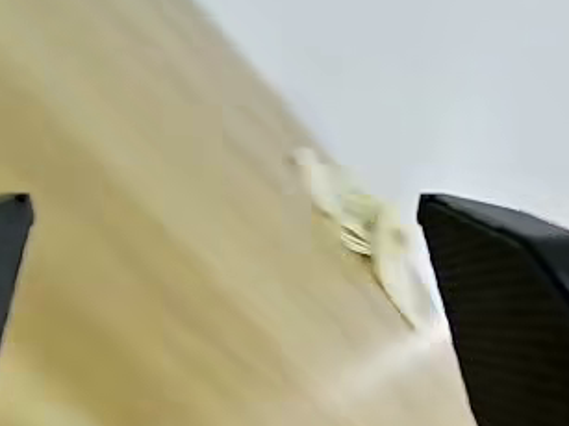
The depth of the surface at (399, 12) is 71.7 centimeters.
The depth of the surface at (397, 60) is 75.0 centimeters.
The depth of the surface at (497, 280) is 8.3 centimeters.
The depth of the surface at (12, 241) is 8.8 centimeters.
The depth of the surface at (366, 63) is 74.6 centimeters.
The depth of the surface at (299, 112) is 75.7 centimeters.
